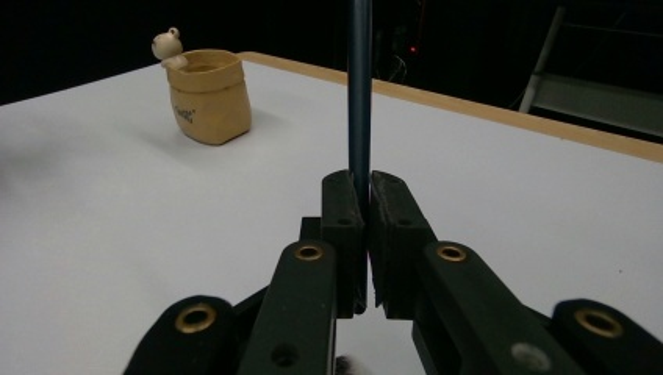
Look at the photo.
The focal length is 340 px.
Planning a pinch grasp: is the tan bear pot narrower than the 0.05 metres finger gap? Write 1 for yes and 0 for no.
Answer:
0
Depth to the tan bear pot, please.
Answer:
The tan bear pot lies at roughly 0.32 metres from the camera.
